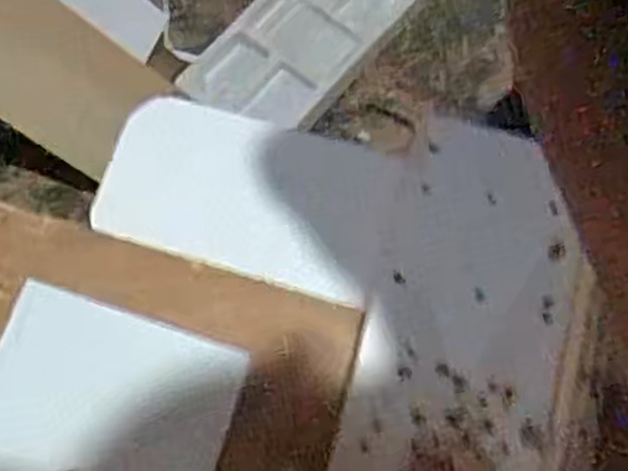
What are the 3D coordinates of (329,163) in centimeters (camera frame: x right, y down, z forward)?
(1.1, -5.2, 60.5)

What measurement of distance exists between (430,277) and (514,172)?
9.5 cm

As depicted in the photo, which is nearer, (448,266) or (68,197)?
(448,266)

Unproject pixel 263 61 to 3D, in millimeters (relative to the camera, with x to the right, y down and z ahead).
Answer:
(-87, -303, 1430)

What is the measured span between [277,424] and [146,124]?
236 mm

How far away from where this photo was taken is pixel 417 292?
0.571 m

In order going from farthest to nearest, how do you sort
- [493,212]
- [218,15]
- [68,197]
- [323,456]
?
1. [218,15]
2. [68,197]
3. [493,212]
4. [323,456]

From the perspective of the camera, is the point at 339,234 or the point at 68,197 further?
the point at 68,197

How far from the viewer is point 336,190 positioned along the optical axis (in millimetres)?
597

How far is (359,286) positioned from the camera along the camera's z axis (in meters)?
0.574

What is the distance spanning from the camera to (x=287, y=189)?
0.598 metres

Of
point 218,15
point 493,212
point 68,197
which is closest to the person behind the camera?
point 493,212

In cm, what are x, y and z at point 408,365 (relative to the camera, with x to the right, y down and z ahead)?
(6.1, 8.4, 55.0)

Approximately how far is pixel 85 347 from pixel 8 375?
5.2cm

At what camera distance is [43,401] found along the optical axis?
0.524 metres

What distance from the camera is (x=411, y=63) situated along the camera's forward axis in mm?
1509

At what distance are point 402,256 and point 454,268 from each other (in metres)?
0.036

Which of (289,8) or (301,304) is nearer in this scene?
(301,304)

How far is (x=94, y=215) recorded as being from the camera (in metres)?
0.594

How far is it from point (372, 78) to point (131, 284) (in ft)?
3.265

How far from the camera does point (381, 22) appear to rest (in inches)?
58.50

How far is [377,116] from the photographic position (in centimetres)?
150.6

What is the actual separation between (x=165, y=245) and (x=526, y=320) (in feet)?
0.824
